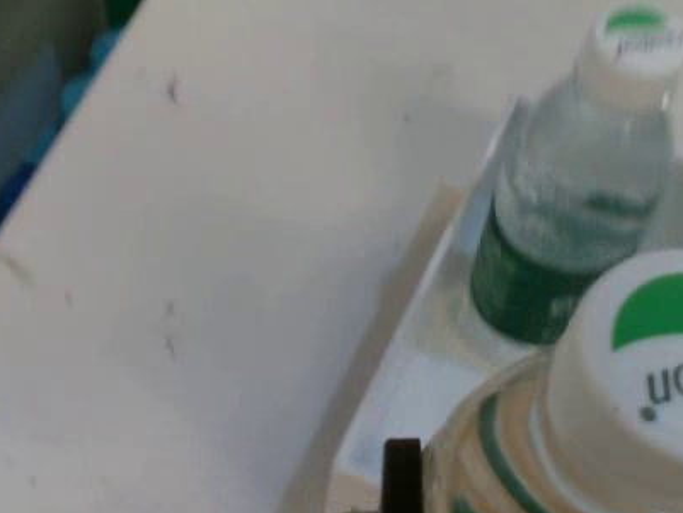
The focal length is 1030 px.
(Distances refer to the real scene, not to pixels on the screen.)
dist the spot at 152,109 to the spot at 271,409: 18 cm
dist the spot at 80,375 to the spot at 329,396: 11 cm
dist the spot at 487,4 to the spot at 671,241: 19 cm
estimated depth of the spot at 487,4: 60 cm
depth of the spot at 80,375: 46 cm
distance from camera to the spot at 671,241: 48 cm
